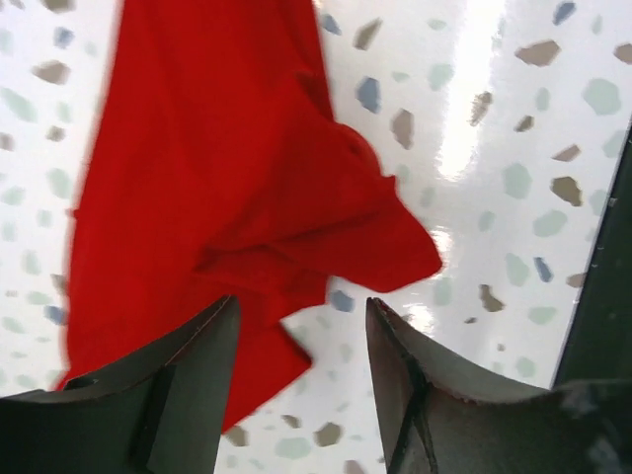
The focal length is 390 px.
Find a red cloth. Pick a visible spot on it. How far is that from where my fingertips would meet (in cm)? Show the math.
Where the fingertips would meet: pixel (301, 303), depth ≈ 14.8 cm
Red cloth: pixel (227, 138), depth ≈ 20.9 cm
Forward = object depth - fingertip depth = 20.9 - 14.8 = 6.1 cm
Right of the fingertips ≈ -4.3 cm
Down from the fingertips ≈ -7.9 cm
Distance = √(forward² + right² + down²) = √(6.1² + (-4.3)² + (-7.9)²) = 10.9 cm
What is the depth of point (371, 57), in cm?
20.6
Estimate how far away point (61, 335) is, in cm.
26.5
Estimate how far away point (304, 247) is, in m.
0.21
